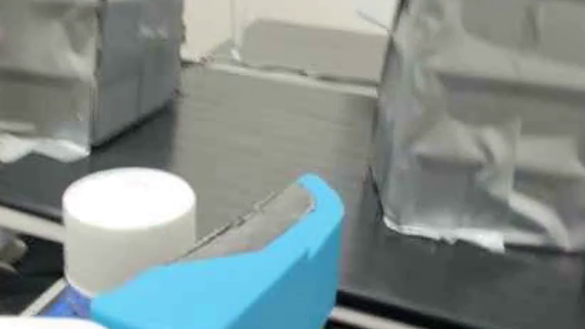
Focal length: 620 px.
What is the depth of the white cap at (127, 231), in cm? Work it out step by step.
True span ≈ 4.0 cm
Edge pixels: (64, 233), (195, 230)
Span in pixels = √((195 - 64)² + (233 - 230)²) = 131 px
Distance = focal length · true span / span in pixels = 620 · 4.0 / 131 = 18.9 cm
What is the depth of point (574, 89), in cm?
24.1
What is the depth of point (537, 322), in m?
0.211
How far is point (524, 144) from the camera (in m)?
0.250
